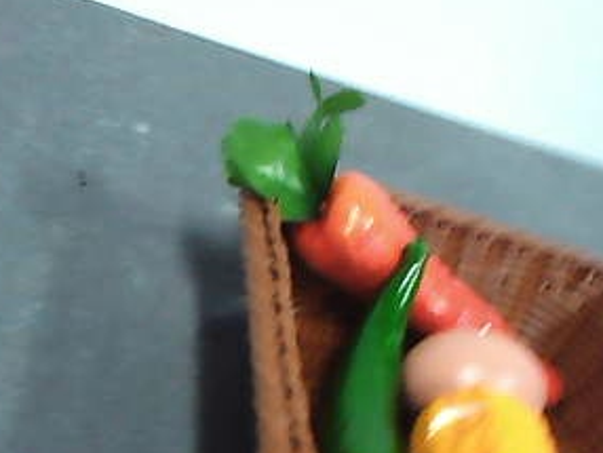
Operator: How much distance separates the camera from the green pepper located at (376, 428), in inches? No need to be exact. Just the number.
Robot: 12
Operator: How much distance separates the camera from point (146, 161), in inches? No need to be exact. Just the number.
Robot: 21
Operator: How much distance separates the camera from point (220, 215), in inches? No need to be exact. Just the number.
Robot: 20
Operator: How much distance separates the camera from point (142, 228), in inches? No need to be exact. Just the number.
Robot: 18
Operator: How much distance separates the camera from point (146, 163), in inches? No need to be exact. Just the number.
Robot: 21
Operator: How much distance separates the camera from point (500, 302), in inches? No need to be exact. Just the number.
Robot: 18
